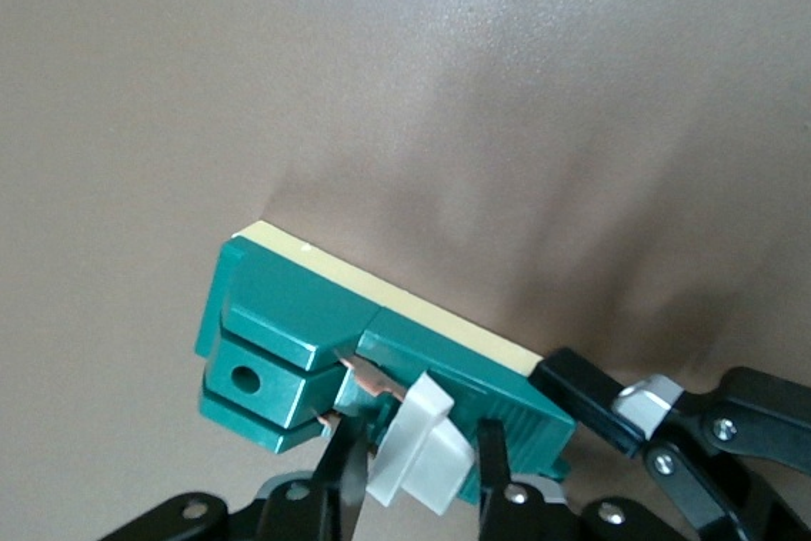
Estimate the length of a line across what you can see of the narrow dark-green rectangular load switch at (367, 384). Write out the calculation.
Physical span ≈ 12.1 cm
Opposite edges: (206, 305), (558, 478)
Span in the image = √((558 − 206)² + (478 − 305)²) = 392 px
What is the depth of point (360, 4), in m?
0.16
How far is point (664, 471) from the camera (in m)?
0.15
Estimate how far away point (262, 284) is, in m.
0.16
